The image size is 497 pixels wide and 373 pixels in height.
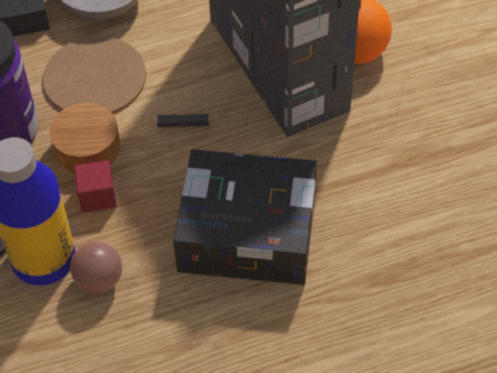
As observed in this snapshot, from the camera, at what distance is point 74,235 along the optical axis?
935 mm

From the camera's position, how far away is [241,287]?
0.905 meters

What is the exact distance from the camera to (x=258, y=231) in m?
0.879

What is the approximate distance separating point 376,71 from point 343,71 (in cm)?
8.4

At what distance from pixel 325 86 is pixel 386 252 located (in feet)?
0.479

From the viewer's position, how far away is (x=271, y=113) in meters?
1.002

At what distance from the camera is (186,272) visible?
2.988 ft

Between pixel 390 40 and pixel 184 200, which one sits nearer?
pixel 184 200

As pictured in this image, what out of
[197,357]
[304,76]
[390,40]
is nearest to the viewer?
[197,357]

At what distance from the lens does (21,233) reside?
33.39 inches

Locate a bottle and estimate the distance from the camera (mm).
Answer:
(33, 216), 834 mm

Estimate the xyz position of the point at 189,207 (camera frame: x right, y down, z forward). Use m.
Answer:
(-0.046, 0.016, 0.894)

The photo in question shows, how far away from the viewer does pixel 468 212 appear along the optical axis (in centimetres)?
94.1

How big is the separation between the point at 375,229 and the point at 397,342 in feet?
0.332

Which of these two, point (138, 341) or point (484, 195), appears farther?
point (484, 195)

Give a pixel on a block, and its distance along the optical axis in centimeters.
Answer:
[95, 186], 92.7 centimeters

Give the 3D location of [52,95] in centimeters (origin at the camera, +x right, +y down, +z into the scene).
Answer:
(-17.1, -7.9, 101.5)

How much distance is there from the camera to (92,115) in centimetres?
97.4

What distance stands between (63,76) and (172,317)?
261mm
